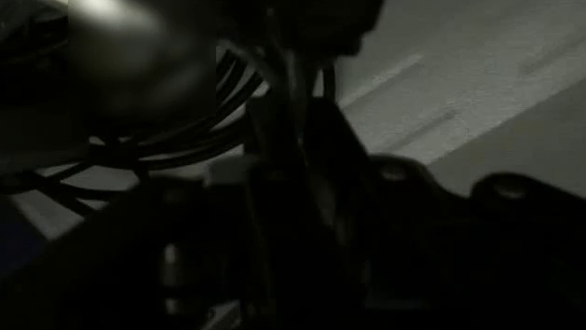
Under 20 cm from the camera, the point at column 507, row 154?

no

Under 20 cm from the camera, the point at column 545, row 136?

no

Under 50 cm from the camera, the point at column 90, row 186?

yes

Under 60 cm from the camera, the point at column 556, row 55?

yes

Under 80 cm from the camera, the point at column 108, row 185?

yes

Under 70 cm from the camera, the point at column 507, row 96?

yes

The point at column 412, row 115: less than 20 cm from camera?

no

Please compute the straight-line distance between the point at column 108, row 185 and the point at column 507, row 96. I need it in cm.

20.7 cm

